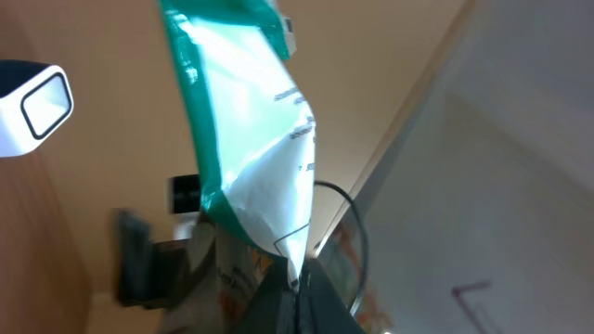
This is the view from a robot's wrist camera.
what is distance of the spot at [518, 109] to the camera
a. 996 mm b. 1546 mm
b.
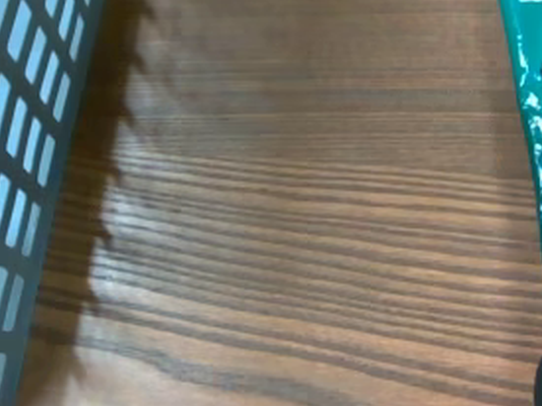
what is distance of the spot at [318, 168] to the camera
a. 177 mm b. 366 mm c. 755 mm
b.
